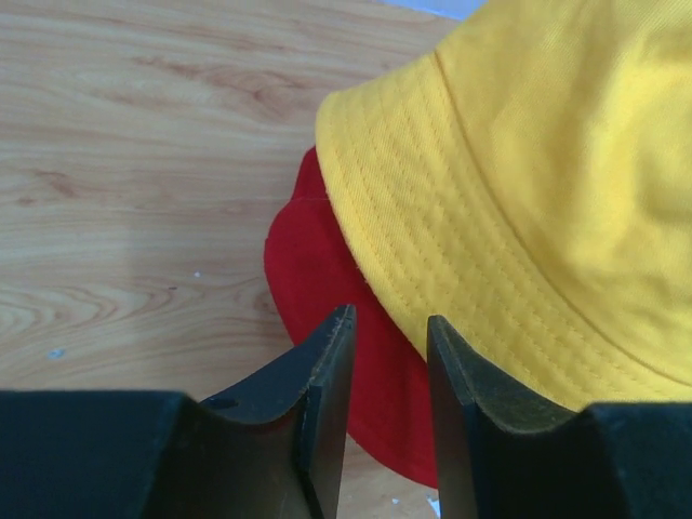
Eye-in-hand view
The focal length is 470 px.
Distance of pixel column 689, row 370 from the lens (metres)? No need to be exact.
The distance from the camera to pixel column 689, row 370 comes out to 0.13 meters.
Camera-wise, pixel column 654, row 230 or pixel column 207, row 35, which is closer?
Pixel column 654, row 230 and pixel column 207, row 35 differ in depth, and the closer of them is pixel column 654, row 230.
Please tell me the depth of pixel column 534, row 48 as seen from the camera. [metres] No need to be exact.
The scene depth at pixel column 534, row 48 is 0.14 meters.
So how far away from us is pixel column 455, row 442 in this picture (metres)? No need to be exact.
In camera coordinates, pixel column 455, row 442 has a depth of 0.08 meters.
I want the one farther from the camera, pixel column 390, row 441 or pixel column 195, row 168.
Checking pixel column 390, row 441 against pixel column 195, row 168, the farther from the camera turns out to be pixel column 195, row 168.
